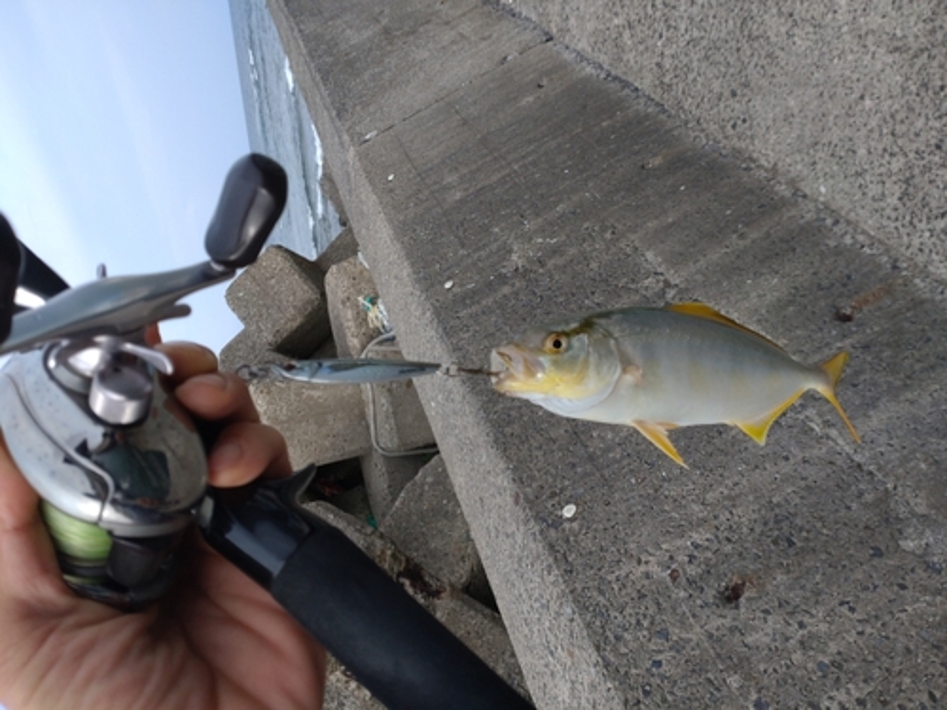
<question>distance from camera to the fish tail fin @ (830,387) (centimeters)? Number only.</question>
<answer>58.5</answer>
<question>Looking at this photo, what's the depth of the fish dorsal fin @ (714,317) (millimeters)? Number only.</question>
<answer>565</answer>
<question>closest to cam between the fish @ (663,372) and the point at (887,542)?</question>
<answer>fish @ (663,372)</answer>
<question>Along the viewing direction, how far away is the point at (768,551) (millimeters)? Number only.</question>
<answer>714</answer>
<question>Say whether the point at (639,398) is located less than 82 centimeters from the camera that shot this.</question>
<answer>yes</answer>
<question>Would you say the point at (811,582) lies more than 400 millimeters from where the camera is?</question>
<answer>yes</answer>
